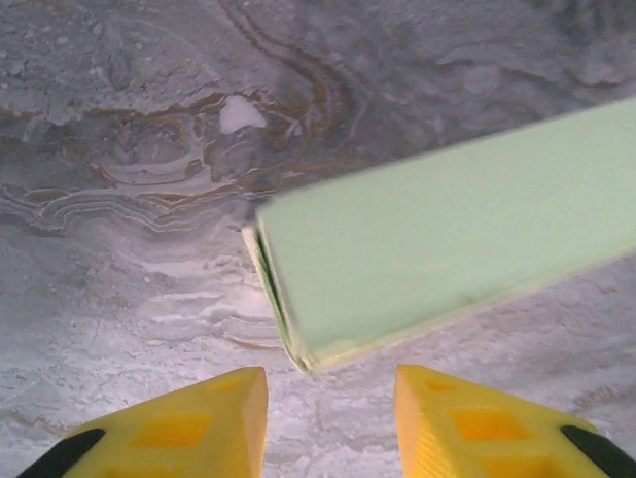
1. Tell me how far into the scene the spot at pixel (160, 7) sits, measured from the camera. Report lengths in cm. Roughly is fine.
19
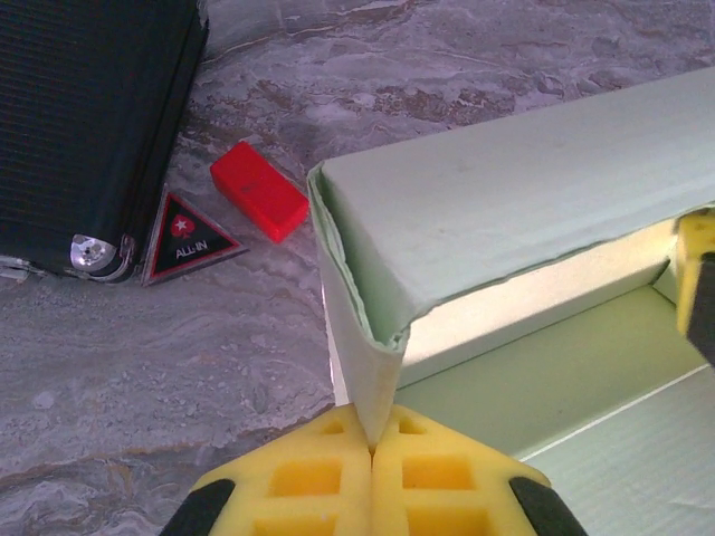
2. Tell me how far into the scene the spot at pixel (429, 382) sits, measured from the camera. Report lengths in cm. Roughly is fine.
15
